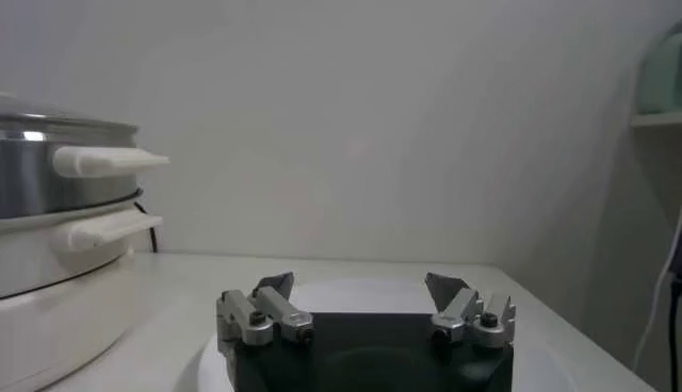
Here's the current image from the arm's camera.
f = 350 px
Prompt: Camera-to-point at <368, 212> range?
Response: 63.6 centimeters

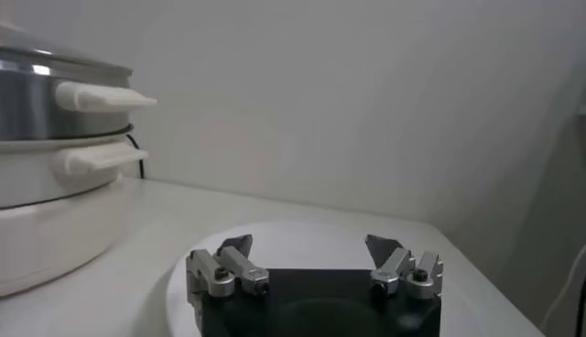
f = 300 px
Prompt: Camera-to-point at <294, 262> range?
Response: 39.4 centimeters

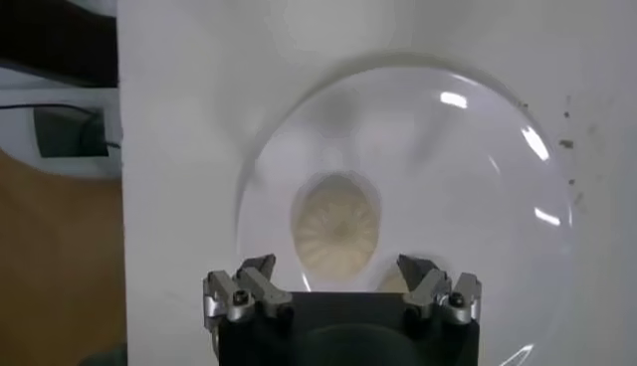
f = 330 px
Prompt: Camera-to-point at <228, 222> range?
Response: 31.6 centimeters

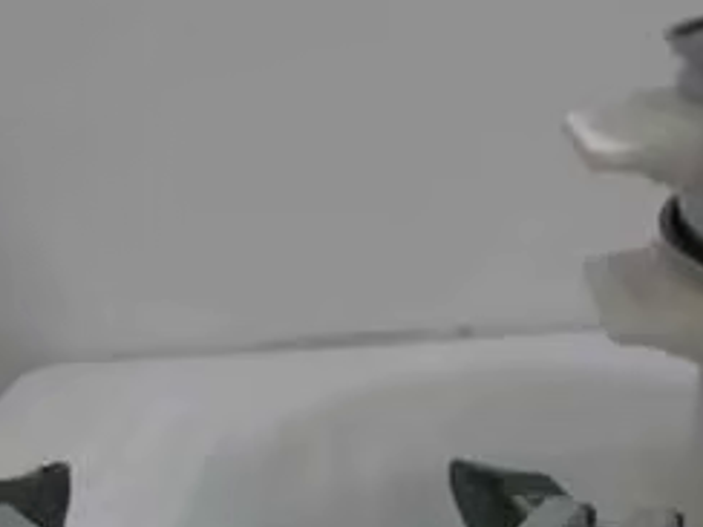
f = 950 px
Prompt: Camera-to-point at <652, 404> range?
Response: 56.8 centimeters

